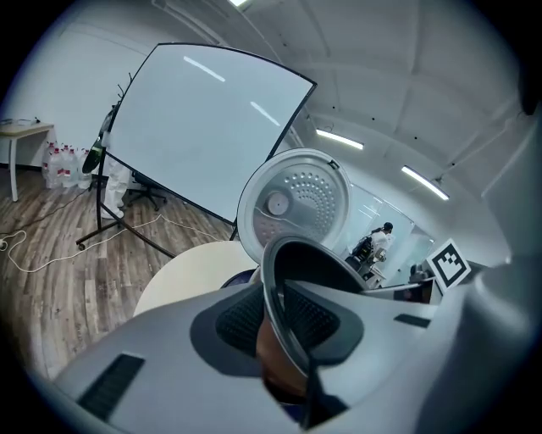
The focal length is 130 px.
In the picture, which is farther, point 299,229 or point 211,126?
point 211,126

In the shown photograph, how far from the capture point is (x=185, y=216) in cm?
184.3

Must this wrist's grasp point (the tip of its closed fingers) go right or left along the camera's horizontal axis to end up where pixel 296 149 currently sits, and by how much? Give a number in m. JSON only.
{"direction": "right", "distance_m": 0.035}

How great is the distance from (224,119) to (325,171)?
22.30 inches

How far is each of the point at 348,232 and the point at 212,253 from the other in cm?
374.0

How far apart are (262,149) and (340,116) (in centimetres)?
355.5

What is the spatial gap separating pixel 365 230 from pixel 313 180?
12.661 ft

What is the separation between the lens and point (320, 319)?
0.216 feet

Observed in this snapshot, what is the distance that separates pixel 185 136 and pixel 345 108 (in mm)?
3753

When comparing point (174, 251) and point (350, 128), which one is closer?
point (174, 251)

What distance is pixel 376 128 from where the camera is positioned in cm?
212.0

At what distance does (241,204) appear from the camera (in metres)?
0.203

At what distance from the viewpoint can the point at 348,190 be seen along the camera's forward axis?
0.261m

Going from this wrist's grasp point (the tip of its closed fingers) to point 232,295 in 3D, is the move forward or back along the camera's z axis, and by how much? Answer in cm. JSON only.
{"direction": "back", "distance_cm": 3.0}

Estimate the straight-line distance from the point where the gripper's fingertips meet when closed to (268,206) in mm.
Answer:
137

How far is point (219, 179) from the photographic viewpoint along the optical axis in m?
0.592

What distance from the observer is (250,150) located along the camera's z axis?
1.833 ft

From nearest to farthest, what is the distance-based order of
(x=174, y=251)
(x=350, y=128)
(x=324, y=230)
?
1. (x=324, y=230)
2. (x=174, y=251)
3. (x=350, y=128)

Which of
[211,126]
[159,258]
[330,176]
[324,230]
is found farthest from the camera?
[159,258]

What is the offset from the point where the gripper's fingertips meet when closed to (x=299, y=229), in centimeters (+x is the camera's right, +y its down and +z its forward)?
(5.3, -3.0, 16.3)

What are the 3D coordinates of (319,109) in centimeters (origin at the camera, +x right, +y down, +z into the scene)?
(134.4, -303.2, 278.4)

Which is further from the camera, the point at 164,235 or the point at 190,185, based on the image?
the point at 164,235

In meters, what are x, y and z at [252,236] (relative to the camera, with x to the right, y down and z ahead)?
(-0.035, 0.035, 0.239)

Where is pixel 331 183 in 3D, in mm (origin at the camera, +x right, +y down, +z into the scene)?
(130, -76, 255)

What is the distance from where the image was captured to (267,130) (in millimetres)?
532

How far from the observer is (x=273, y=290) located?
106mm

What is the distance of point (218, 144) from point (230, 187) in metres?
0.222
